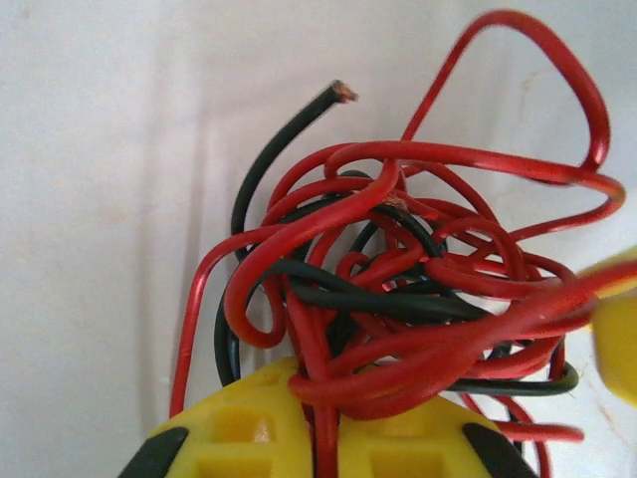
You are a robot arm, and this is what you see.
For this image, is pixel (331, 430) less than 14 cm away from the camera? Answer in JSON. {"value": true}
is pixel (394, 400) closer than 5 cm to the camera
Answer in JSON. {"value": false}
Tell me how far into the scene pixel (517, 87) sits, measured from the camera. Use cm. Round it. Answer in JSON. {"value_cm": 16}
